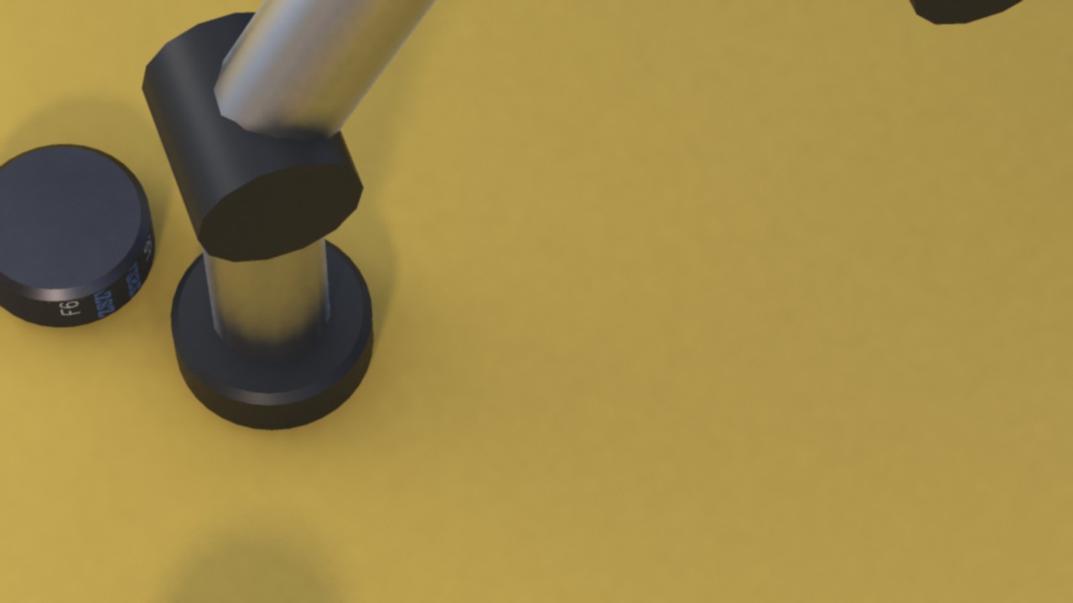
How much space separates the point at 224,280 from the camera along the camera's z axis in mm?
1259

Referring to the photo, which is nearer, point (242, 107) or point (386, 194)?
point (242, 107)

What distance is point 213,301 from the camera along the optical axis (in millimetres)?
1296

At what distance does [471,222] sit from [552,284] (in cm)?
5.1

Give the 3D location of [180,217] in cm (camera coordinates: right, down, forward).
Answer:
(-17.2, -4.1, 139.3)

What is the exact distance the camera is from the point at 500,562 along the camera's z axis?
4.314 ft

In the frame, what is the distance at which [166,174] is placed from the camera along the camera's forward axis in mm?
1404

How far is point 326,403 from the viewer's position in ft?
4.367

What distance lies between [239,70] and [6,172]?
0.253m

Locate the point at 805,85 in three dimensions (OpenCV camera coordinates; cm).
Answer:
(13.4, -10.8, 143.9)

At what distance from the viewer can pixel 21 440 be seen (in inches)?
52.60

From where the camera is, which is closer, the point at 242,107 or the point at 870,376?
the point at 242,107

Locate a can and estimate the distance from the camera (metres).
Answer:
(71, 235), 1.347 metres

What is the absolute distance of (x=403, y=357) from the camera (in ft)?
4.468

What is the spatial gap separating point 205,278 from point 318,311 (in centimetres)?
6.8

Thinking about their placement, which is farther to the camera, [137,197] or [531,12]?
[531,12]

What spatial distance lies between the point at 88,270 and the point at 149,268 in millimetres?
41

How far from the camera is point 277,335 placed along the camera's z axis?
1.295m
